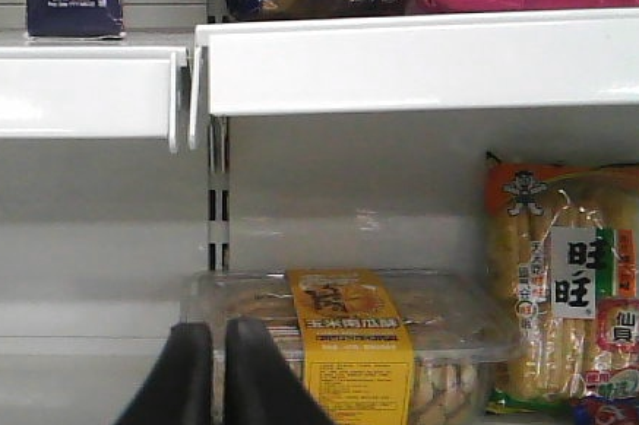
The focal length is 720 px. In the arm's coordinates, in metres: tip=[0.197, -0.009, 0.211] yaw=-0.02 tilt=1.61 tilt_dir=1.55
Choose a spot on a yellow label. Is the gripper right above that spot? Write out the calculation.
Yellow label: at (356, 338)
Spot straight below the gripper: below the picture
Offset right in the picture ≈ 0.096 m
Offset up in the picture ≈ 0.335 m
Picture right, in the arm's axes = (cos(yaw), sin(yaw)) = (cos(-0.02), sin(-0.02)) = (1.000, -0.020)
Picture up, in the arm's axes = (-sin(yaw), cos(yaw)) = (0.020, 1.000)
Move = offset right * picture right + offset up * picture up = 0.096 * (1.000, -0.020) + 0.335 * (0.020, 1.000) = (0.103, 0.333) m
Target = tip + move = (0.197, -0.009) + (0.103, 0.333) = (0.300, 0.324) m
Length of the move = sqrt(0.103^2 + 0.333^2) = 0.349 m
Lined up (within 0.02 m)? 0.349 >= 0.02, so no
